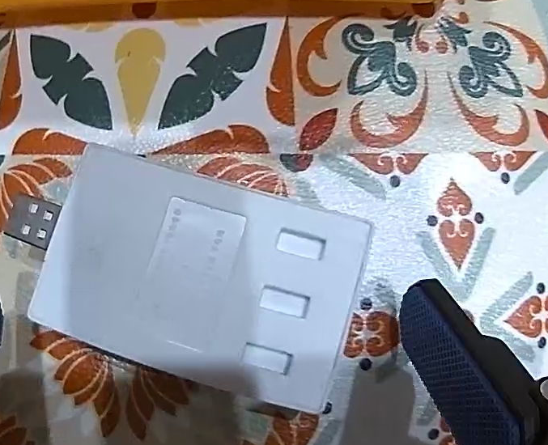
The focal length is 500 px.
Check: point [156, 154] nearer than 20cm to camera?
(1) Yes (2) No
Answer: 1
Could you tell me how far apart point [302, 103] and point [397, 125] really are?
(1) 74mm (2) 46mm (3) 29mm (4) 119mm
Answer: 3
